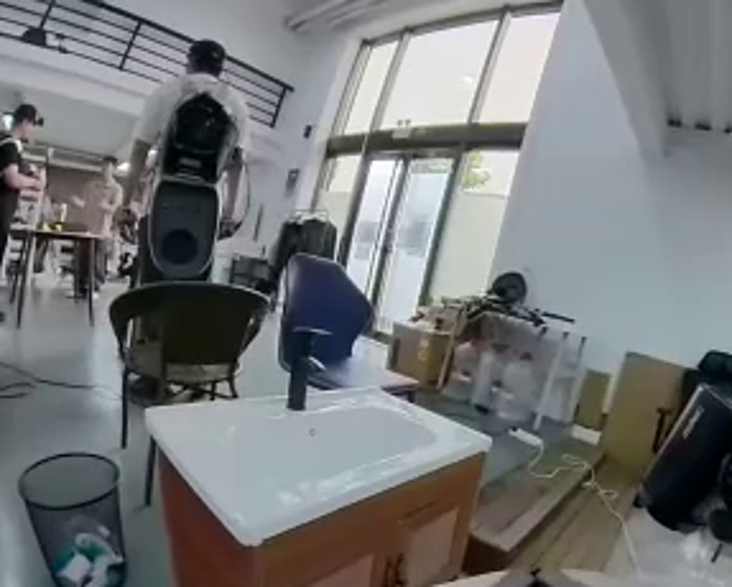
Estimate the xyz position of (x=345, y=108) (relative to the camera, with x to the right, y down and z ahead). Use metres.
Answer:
(-0.429, -2.809, 6.074)

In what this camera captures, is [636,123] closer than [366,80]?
Yes

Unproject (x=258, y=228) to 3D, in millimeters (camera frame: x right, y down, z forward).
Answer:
(-1733, -1048, 6678)

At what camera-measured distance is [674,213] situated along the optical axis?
2.347m

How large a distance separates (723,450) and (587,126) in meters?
3.624

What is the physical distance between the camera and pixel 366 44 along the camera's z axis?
6062mm

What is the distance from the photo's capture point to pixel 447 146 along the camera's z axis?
4.372m

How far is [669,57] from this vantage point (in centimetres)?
175.2

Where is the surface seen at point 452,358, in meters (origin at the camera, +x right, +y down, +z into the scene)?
(0.684, 0.524, 3.086)

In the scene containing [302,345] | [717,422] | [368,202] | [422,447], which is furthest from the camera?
[368,202]

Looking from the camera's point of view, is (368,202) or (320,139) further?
(320,139)

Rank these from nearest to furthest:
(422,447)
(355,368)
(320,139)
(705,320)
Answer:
1. (422,447)
2. (355,368)
3. (705,320)
4. (320,139)

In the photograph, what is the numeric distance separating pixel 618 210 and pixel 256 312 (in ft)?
9.170

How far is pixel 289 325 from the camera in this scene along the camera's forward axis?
1438mm

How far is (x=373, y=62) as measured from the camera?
230.54 inches

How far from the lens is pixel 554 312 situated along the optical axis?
2979mm

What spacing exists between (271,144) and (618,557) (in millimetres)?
6954

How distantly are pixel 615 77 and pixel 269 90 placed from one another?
582.6cm

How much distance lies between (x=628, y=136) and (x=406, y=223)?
2.688 meters

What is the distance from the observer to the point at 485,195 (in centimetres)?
397.2

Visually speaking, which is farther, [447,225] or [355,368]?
[447,225]

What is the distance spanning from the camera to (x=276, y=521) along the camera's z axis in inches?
18.30

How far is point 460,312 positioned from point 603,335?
1200 mm
